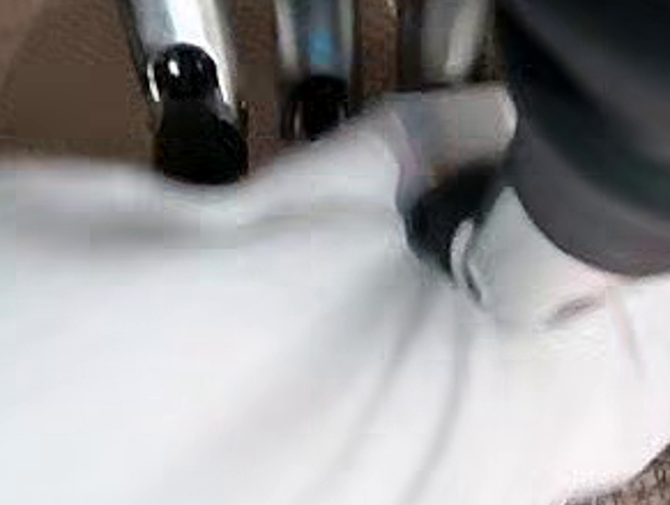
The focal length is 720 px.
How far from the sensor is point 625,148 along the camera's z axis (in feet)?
0.349

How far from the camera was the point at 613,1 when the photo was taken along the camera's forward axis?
88 millimetres

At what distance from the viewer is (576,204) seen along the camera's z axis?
122 mm

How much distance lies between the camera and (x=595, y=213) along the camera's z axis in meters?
0.122
